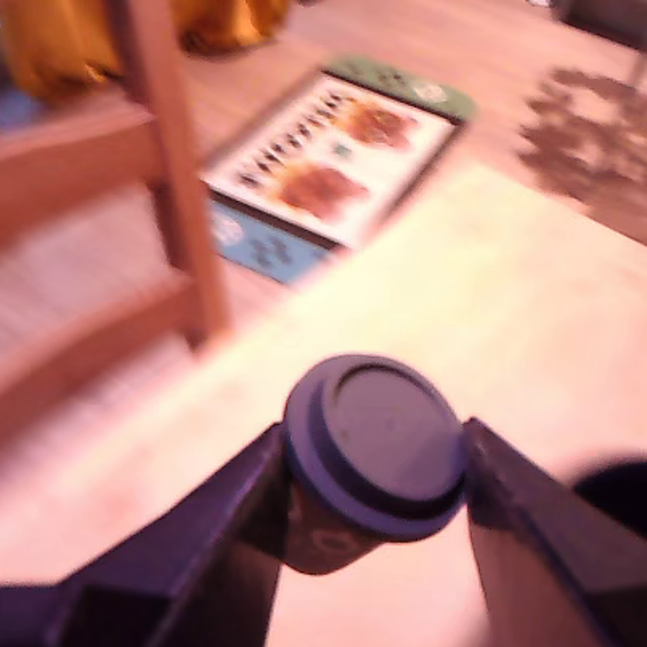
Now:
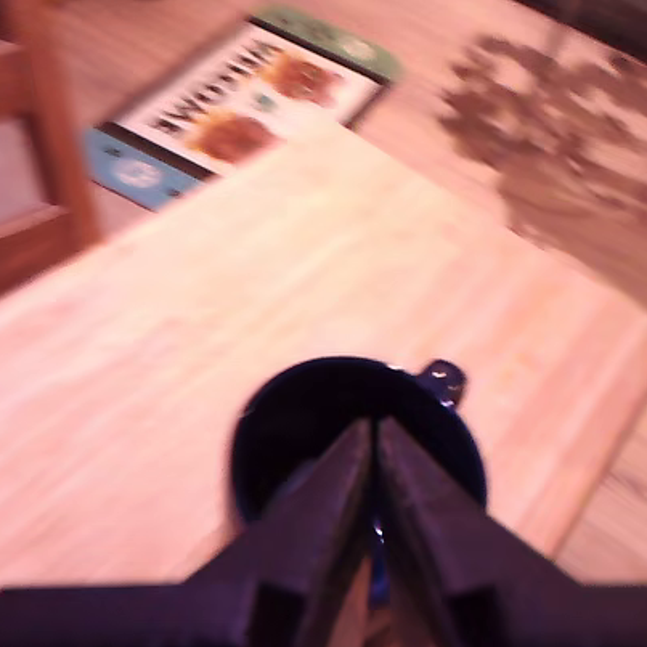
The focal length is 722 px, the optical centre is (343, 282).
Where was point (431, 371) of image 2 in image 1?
out of view
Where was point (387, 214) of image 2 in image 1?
[561, 264]
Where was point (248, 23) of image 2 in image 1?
[321, 74]
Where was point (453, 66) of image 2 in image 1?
[528, 101]
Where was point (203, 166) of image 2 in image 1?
[284, 218]
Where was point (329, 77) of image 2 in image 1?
[404, 122]
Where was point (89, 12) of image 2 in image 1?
hidden
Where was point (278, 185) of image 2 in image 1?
[437, 239]
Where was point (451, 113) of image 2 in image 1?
[531, 148]
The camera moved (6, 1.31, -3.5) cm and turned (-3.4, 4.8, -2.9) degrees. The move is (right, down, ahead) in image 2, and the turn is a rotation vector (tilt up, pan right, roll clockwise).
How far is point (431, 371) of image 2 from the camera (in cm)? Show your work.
Match in image 1: out of view, so can't triangulate
Depth by eye ≈ 26.6 cm
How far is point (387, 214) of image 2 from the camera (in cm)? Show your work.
Match in image 1: (561, 264)
Lens distortion: small
Corrected for the turn = (561, 264) rotated by (3.4, -4.8, 2.9) degrees = (499, 231)
Shift in x = 499 − 387 = 112 px
Pixels from centre = 499 − 343 = 156 px
Depth = (focal length × move right − pixels from centre × move ahead) / shift = (722 × 6 − 156 × (-3.5)) / 112 = (4332 − (-546)) / 112 = 4878 / 112 = 43.6 cm
